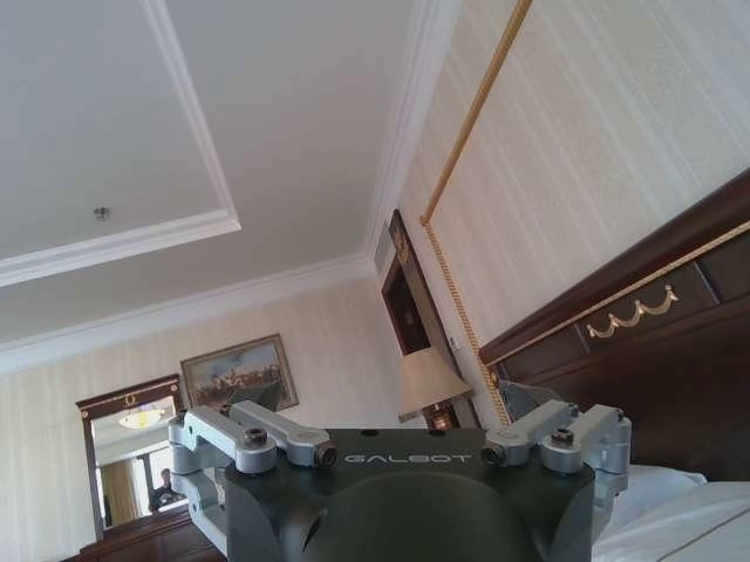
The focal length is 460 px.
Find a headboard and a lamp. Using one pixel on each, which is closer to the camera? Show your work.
Headboard: pixel (647, 338), depth ≈ 115.6 cm
Lamp: pixel (430, 383), depth ≈ 242.2 cm
Depths: 115.6 < 242.2
Closer: headboard
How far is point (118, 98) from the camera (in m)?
1.982
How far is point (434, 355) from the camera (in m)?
2.544
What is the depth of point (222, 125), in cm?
216.6
